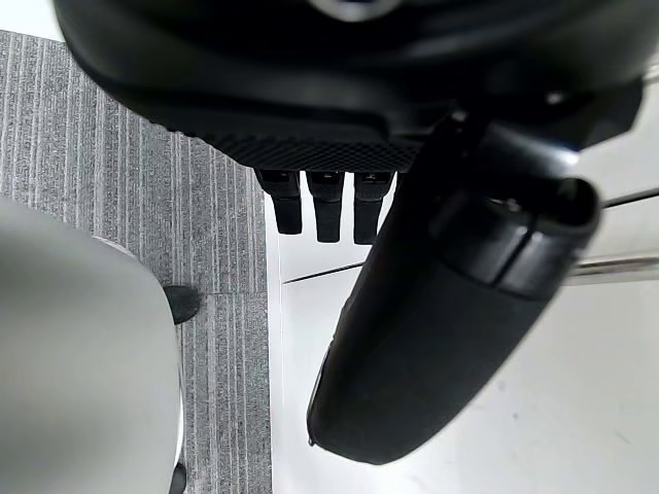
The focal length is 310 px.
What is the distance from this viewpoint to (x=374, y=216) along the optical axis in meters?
0.140

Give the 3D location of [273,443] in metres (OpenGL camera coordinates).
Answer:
(-0.137, -0.351, -0.595)

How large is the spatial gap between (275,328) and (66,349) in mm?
459

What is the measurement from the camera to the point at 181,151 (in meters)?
0.592

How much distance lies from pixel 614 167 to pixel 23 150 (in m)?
0.738

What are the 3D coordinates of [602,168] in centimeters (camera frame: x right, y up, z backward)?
(11.1, 4.0, -13.2)

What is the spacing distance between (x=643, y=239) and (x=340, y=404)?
0.133 meters

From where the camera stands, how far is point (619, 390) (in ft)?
0.417

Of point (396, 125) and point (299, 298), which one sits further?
point (299, 298)

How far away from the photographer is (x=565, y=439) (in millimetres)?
145

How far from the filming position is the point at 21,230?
0.140 metres

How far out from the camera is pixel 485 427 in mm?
183

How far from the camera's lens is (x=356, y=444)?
2.82 inches

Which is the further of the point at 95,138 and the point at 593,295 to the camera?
the point at 95,138

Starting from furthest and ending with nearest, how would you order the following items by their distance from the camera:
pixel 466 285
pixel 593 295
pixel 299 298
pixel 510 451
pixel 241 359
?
pixel 241 359 → pixel 299 298 → pixel 510 451 → pixel 593 295 → pixel 466 285

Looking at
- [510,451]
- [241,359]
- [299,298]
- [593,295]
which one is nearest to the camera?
[593,295]

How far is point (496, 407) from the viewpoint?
0.580 ft

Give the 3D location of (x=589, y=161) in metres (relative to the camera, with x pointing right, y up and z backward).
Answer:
(0.108, 0.044, -0.135)

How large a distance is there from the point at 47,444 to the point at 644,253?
9.23 inches

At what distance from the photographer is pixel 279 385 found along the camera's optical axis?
553 mm

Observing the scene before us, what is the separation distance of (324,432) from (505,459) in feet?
0.505

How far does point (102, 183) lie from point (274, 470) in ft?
1.989

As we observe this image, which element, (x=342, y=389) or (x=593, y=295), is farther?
(x=593, y=295)
